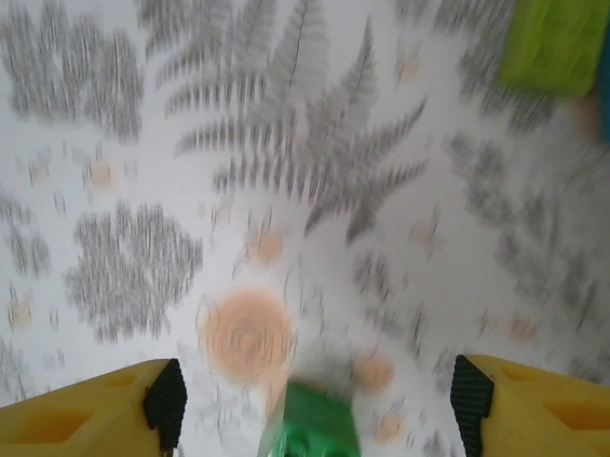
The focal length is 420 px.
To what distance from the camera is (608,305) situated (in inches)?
7.43

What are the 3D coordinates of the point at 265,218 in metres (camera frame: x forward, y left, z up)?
(0.187, 0.018, 0.005)

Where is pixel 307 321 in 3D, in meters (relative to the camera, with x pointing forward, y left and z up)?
(0.190, -0.001, -0.042)

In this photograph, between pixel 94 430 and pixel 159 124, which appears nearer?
pixel 94 430

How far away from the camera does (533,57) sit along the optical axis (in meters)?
0.163

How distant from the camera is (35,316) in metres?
0.191

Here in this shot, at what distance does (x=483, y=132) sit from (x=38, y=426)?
18.4 centimetres

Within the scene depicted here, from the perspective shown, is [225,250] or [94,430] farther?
[225,250]

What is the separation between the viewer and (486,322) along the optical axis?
19.0cm

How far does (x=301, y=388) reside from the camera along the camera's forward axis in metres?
0.189

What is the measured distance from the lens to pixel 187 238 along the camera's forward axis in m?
0.188

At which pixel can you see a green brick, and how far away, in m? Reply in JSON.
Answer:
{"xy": [311, 448], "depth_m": 0.152}

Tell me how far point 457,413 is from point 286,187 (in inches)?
4.65

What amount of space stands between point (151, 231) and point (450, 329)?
0.462ft

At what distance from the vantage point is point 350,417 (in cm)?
18.0

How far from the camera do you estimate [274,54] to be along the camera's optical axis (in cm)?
18.3

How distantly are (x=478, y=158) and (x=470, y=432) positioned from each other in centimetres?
13.1
